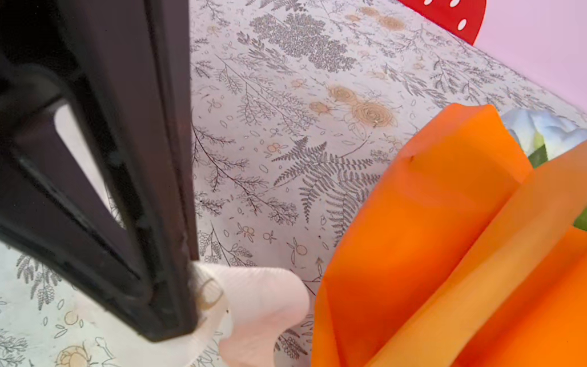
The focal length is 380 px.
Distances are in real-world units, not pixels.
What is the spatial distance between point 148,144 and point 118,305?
0.140ft

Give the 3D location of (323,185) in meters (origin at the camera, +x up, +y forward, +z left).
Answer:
(-0.002, 0.335, -0.023)

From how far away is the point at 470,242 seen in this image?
0.768ft

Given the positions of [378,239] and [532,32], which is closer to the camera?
[378,239]

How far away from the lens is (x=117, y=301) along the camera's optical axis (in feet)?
0.293

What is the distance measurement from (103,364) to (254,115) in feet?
0.817

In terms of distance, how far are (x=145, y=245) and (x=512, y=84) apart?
1.737ft

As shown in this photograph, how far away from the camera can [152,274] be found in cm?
8.3

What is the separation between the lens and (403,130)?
0.408 meters

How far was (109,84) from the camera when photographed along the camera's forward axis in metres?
0.060

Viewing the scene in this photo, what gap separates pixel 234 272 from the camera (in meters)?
0.096

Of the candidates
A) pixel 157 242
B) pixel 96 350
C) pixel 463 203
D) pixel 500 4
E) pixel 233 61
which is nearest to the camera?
pixel 157 242

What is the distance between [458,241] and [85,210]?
8.01 inches

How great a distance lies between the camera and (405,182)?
25.4 centimetres

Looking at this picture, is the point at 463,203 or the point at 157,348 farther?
the point at 463,203

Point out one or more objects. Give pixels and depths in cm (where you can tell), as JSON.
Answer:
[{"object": "ribbon strand", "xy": [256, 358]}, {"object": "flower heads", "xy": [542, 128], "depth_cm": 30.1}]

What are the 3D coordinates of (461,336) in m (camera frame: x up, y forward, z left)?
(-0.043, 0.121, -0.050)

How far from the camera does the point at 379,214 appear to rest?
0.775 ft
